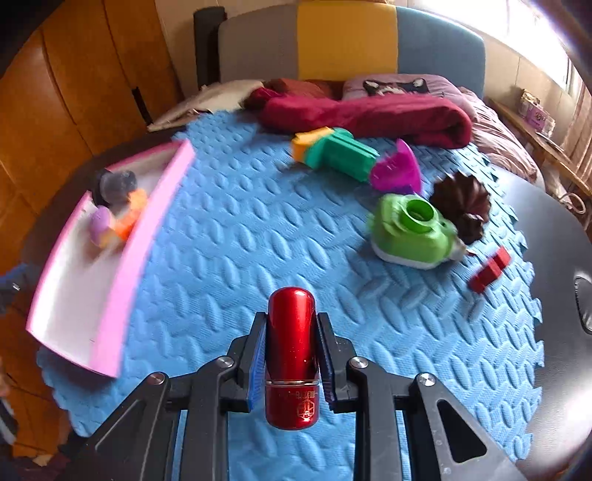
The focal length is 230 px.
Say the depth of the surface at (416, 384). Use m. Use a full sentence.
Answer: The surface at (416, 384) sits 0.063 meters from the camera.
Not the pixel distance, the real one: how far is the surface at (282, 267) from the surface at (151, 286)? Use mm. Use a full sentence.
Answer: The straight-line distance between the surface at (282, 267) and the surface at (151, 286) is 116 millimeters.
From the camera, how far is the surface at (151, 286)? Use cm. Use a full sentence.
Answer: The surface at (151, 286) appears at a camera distance of 17.1 centimeters.
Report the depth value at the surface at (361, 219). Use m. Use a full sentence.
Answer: The distance between the lens and the surface at (361, 219) is 0.189 meters.
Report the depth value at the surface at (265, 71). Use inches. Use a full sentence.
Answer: The distance between the lens and the surface at (265, 71) is 27.1 inches.
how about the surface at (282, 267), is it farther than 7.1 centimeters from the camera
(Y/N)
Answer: Y
